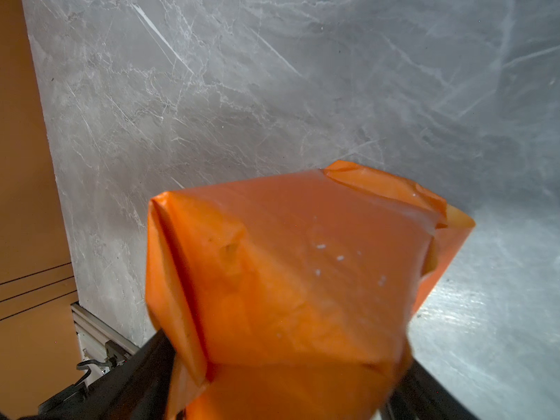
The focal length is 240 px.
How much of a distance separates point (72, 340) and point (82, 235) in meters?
0.332

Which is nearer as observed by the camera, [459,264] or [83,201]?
[459,264]

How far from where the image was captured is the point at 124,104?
311 millimetres

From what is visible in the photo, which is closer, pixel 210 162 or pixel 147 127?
pixel 210 162

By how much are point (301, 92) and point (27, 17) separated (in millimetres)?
655

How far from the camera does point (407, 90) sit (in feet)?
0.478

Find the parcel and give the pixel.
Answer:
[288, 272]

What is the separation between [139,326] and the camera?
15.80 inches

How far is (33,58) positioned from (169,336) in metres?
0.707

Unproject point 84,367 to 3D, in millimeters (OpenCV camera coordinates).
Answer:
(-464, 350, 553)

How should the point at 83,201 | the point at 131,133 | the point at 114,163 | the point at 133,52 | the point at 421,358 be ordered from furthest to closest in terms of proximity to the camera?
the point at 83,201
the point at 114,163
the point at 131,133
the point at 133,52
the point at 421,358

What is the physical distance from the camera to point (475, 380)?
156mm

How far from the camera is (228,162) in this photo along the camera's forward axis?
232 mm

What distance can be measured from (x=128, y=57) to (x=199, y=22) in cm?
13.6

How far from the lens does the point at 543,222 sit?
0.416 feet

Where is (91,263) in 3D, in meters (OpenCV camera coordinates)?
(-0.386, 0.101, 0.471)

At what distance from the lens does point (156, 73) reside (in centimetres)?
26.6

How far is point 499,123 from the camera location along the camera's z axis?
0.420ft
